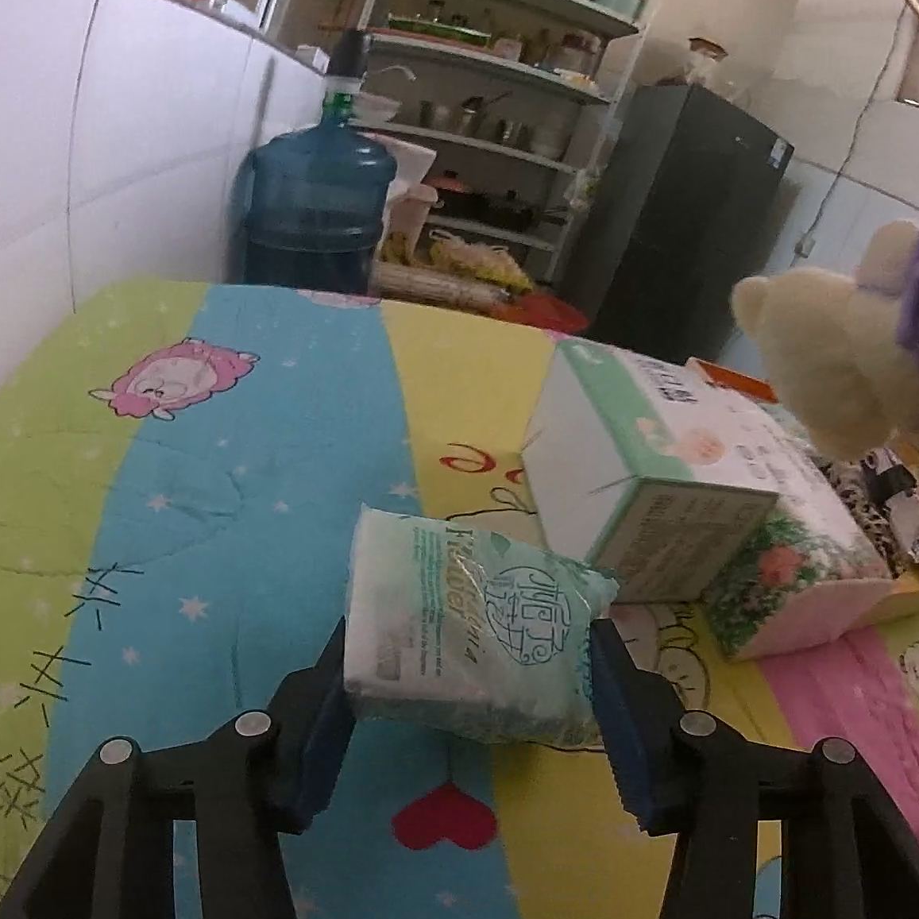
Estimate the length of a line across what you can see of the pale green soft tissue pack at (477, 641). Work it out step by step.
Real span ≈ 4.9 cm
Opposite edges: (461, 736), (496, 532)
Span in pixels = √((496 - 461)² + (736 - 532)²) = 207 px
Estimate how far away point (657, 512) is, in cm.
14.6
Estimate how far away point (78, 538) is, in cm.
13.4
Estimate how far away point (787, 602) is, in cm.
14.9
